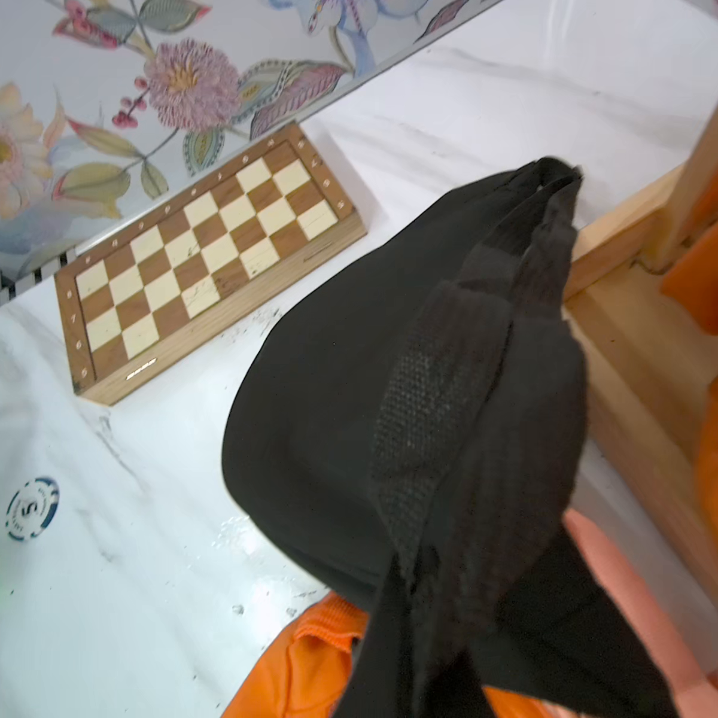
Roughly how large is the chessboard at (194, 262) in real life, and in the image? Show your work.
Physical size ≈ 23.6 cm
Opposite edges: (67, 349), (330, 171)
Apparent size = √((330 - 67)² + (349 - 171)²) = 318 px
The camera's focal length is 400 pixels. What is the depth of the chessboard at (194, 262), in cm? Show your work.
Depth = focal length × physical size / apparent size = 400 × 23.6 / 318 = 29.7 cm
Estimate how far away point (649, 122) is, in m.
0.32
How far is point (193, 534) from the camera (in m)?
0.26
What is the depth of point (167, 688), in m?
0.23
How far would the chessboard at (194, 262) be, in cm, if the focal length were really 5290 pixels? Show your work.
Depth = focal length × physical size / apparent size = 5290 × 23.6 / 318 = 392.6 cm
